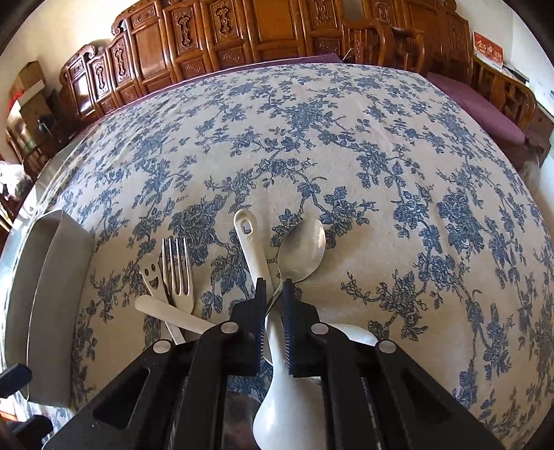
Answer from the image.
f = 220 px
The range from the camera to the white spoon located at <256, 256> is 5.6 in.
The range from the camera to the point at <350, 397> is 1.6 in.
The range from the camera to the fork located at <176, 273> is 5.7 in.
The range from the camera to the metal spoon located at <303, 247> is 5.7 in.
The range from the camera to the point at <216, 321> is 4.9 in.
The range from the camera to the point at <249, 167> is 7.9 in.
